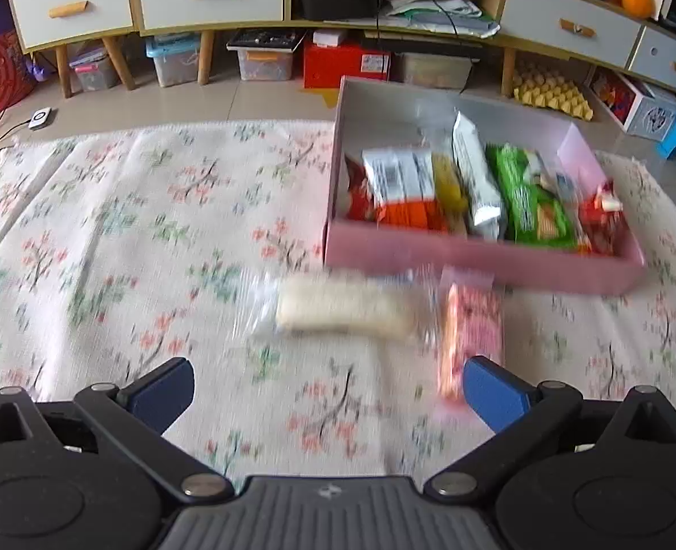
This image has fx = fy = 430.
The spot at (478, 36) has a depth from the camera of 89.9 cm.
Relative to the camera, the spot at (644, 155) is deeper than the spot at (376, 357) by 80.1 cm.
Between the spot at (183, 468) and the spot at (131, 79), the one that comes first in depth is the spot at (183, 468).
The depth at the spot at (131, 56) is 98.9 cm.
